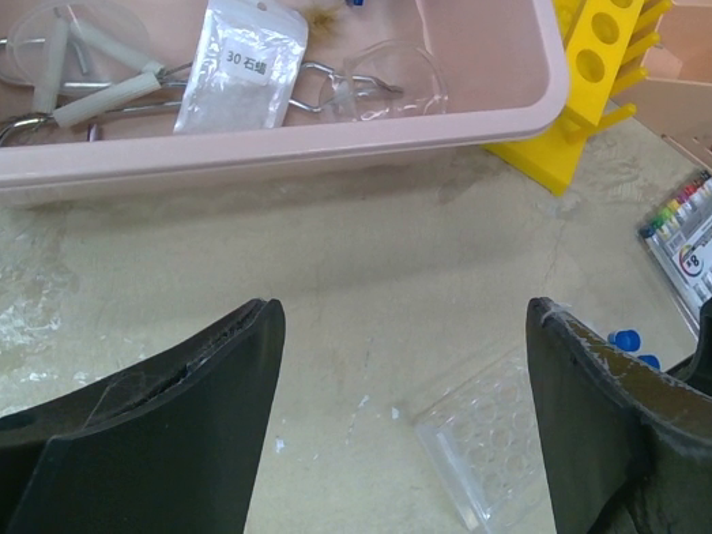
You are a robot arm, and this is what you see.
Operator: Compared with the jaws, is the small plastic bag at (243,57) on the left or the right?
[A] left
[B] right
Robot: A
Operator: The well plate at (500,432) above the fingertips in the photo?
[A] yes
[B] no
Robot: B
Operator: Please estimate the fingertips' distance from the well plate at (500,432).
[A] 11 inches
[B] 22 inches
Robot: A
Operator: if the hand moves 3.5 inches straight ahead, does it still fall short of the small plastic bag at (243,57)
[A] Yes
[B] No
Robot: A
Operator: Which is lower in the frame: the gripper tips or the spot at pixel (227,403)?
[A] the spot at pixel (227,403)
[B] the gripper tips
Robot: A
